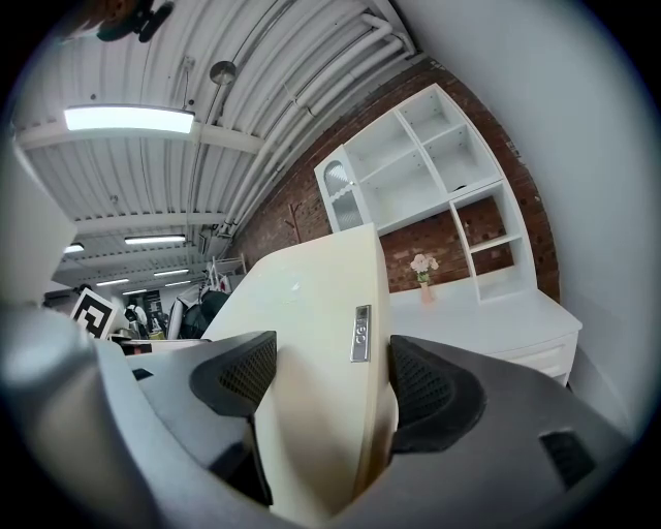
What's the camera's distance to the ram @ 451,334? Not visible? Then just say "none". none
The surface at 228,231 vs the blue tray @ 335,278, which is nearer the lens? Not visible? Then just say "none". none
